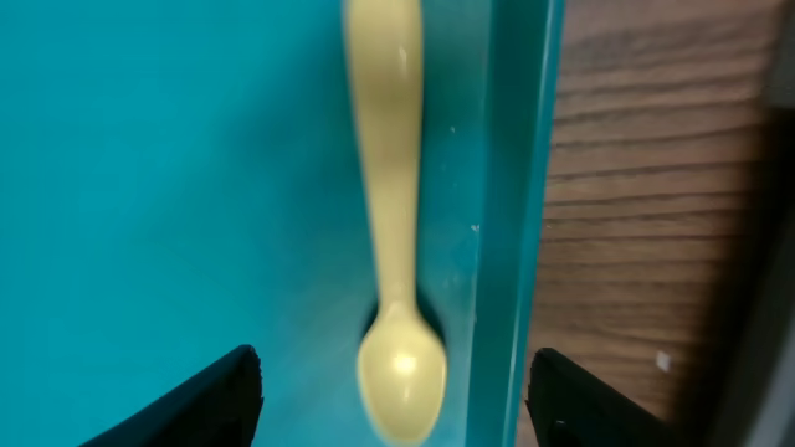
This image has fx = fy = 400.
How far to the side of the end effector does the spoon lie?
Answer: 3 millimeters to the right
